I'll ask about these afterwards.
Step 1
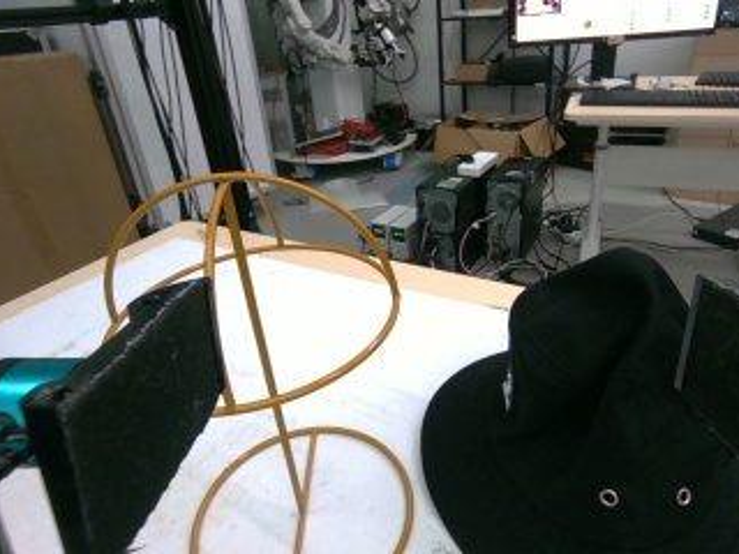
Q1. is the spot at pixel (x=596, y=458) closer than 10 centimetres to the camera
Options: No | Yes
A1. No

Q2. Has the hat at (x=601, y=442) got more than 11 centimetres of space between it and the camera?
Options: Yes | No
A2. Yes

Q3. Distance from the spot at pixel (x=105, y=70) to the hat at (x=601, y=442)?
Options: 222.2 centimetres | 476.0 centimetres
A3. 222.2 centimetres

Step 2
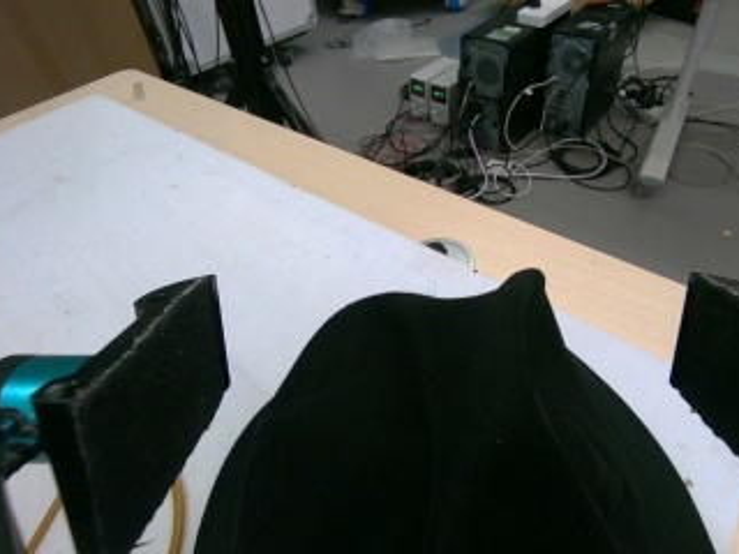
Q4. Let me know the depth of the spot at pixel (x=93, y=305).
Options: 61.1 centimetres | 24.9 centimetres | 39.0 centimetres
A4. 39.0 centimetres

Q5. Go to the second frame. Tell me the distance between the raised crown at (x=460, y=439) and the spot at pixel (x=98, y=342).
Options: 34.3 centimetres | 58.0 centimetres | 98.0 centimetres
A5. 34.3 centimetres

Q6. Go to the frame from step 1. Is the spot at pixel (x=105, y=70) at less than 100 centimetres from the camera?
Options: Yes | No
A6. No

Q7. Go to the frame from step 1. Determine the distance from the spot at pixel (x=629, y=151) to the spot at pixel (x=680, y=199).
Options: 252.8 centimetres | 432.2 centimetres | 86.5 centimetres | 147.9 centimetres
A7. 86.5 centimetres

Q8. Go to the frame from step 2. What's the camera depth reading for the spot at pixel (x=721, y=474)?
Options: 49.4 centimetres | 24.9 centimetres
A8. 24.9 centimetres

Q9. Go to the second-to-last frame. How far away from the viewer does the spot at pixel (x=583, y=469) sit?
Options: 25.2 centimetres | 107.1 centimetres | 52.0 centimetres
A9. 25.2 centimetres

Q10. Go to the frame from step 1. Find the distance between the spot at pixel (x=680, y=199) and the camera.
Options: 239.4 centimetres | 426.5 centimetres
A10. 239.4 centimetres

